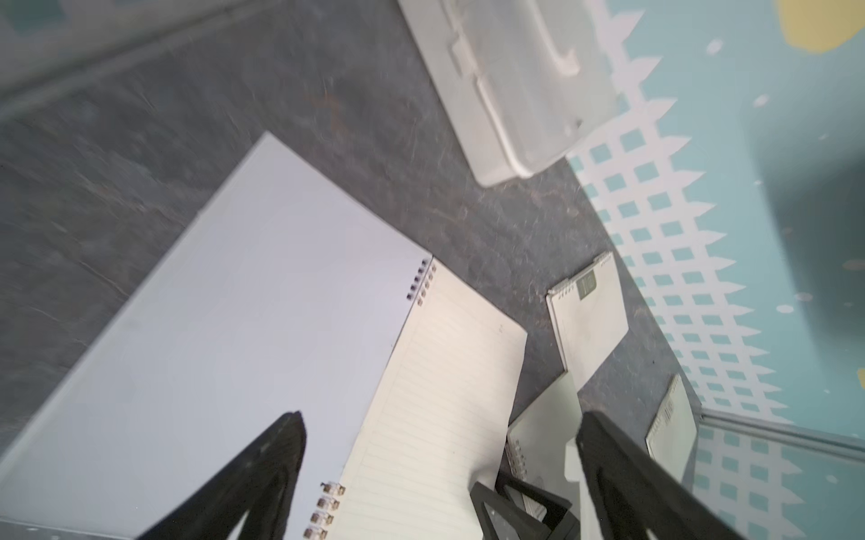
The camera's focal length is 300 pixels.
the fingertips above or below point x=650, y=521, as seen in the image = Above.
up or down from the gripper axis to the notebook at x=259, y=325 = Down.
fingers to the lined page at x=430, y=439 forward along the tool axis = 13.8 cm.
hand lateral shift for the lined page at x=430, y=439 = Left: 0.6 cm.
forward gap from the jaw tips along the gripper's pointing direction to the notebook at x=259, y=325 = 12.8 cm.
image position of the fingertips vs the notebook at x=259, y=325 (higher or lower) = Lower.
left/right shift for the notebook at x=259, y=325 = Left: 13.8 cm.
